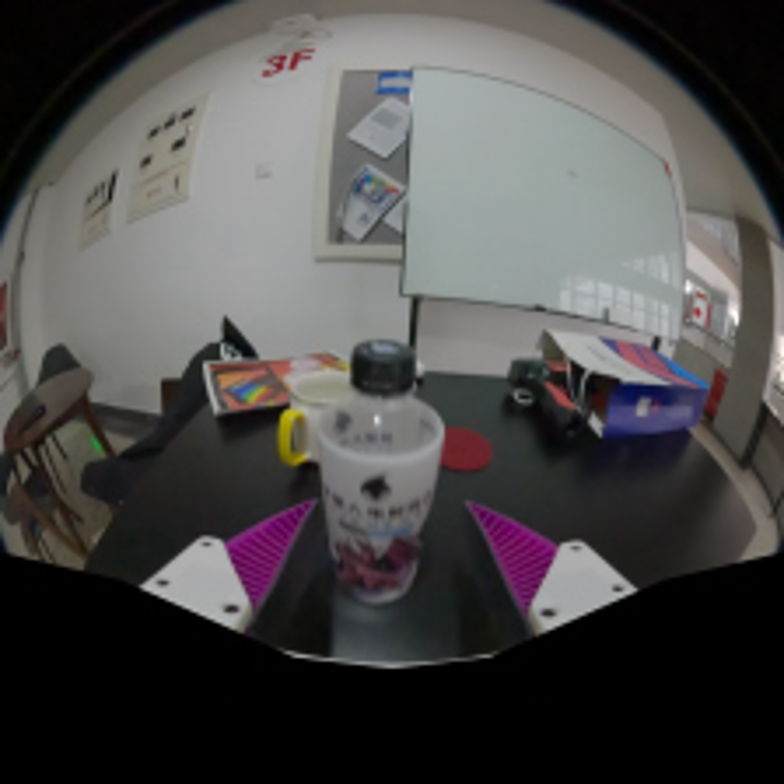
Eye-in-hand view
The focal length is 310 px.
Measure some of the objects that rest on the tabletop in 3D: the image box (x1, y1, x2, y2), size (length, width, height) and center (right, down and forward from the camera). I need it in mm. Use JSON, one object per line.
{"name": "white cup", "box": [318, 396, 444, 606], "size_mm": [58, 31, 165], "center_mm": [-9, 85, 168]}

